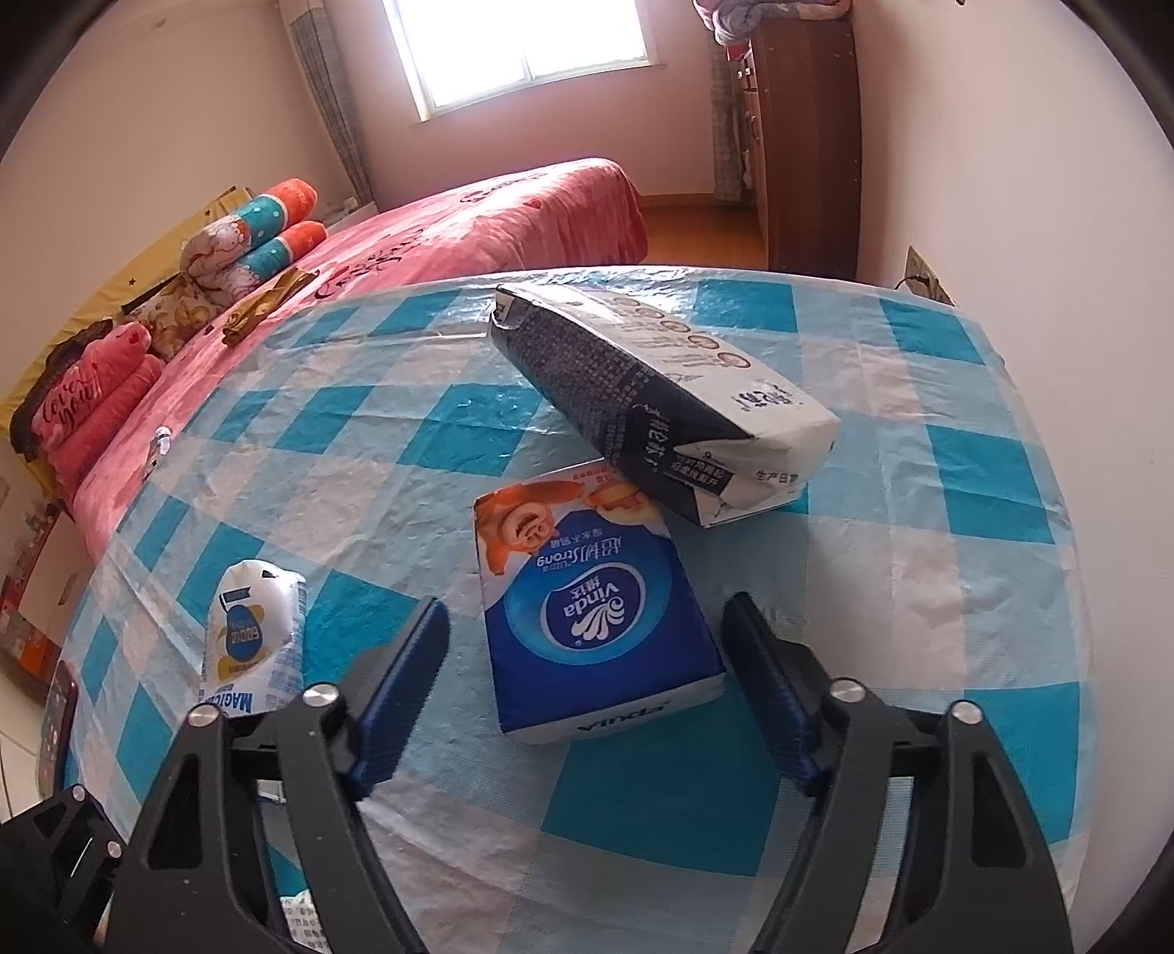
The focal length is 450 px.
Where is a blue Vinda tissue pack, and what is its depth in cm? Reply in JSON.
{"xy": [601, 641], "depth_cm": 9.9}
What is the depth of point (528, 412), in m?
0.196
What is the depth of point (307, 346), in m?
0.315
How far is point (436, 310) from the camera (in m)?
0.290
